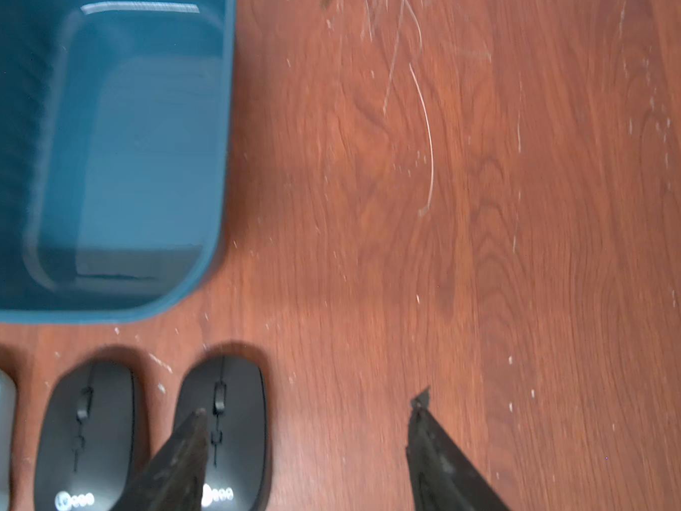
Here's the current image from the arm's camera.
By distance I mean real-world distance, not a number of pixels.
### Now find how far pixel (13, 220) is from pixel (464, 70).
34.5 cm

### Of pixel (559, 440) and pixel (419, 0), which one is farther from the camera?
pixel (419, 0)

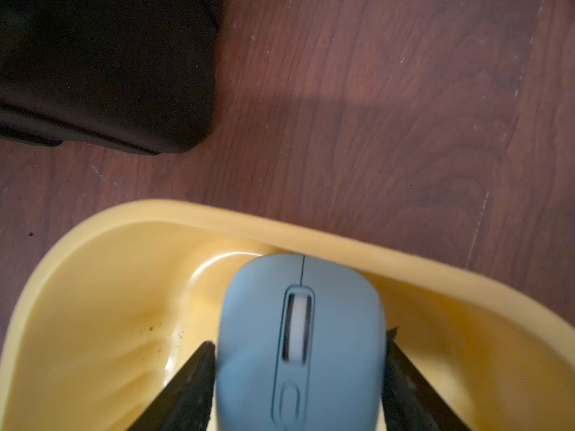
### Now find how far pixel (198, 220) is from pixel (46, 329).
6.6 cm

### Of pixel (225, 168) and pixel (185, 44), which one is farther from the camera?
pixel (225, 168)

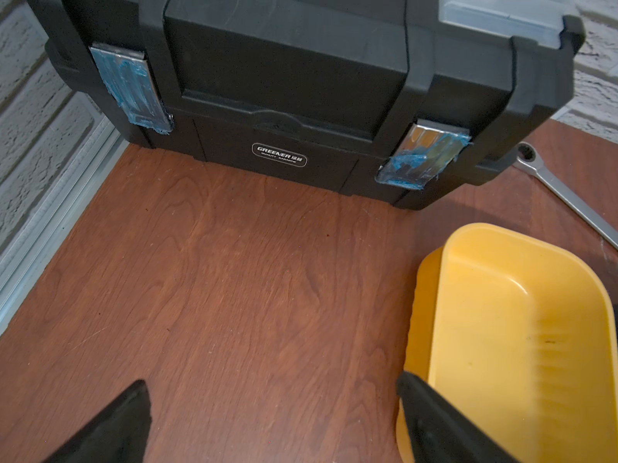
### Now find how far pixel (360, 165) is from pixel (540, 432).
31.0 cm

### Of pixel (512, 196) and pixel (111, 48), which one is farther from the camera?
pixel (512, 196)

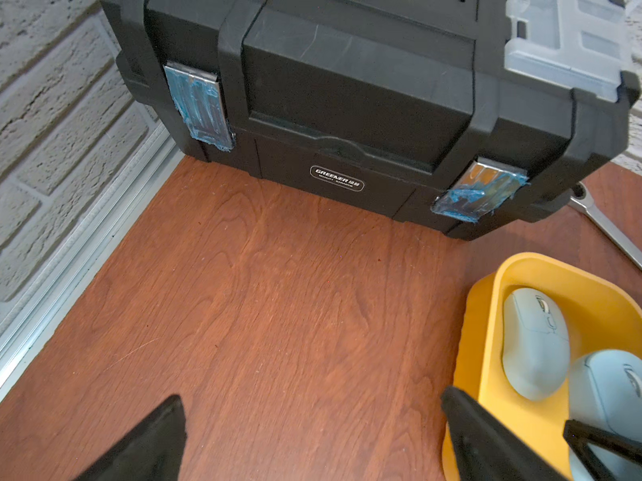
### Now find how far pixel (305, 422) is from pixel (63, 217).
35.9 cm

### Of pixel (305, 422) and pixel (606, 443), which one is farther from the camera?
pixel (305, 422)

